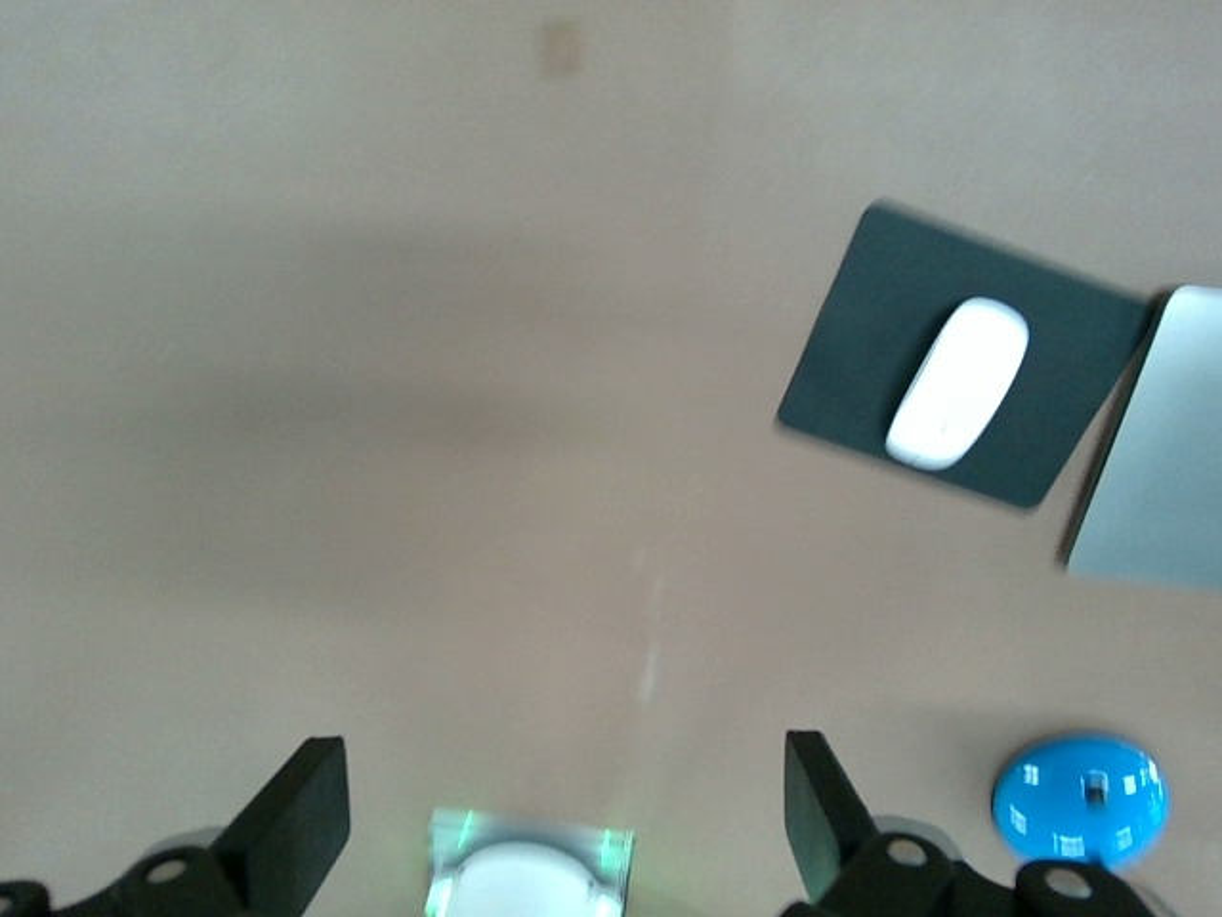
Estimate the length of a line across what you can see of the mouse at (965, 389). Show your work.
True span ~ 5.9 cm
Edge pixels: (920, 364), (997, 408)
Span in pixels = sqrt((997 - 920)**2 + (408 - 364)**2) = 89 px
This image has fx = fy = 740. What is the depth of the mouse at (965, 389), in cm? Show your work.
Depth = focal length * true span / span in pixels = 740 * 5.9 / 89 = 49.1 cm
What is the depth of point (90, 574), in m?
0.613
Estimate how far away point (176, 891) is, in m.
0.099
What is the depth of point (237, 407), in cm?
54.5
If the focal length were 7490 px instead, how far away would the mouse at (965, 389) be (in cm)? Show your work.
Depth = focal length * true span / span in pixels = 7490 * 5.9 / 89 = 496.5 cm
